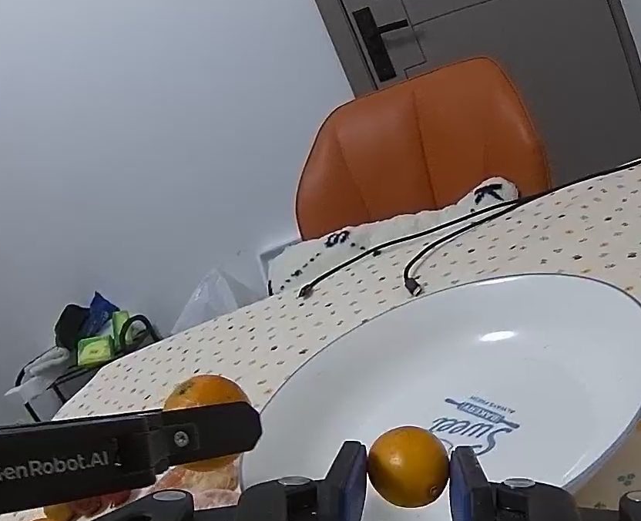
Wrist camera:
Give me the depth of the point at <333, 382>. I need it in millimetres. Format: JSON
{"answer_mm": 333}
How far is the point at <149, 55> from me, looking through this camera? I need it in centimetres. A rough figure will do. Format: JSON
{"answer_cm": 181}
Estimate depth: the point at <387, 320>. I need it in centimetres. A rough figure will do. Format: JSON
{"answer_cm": 35}
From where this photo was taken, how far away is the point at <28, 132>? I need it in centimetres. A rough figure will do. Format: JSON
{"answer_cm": 195}
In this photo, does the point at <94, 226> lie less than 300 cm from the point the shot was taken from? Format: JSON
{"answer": true}
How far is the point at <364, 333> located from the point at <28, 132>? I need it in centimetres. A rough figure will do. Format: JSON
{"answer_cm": 204}
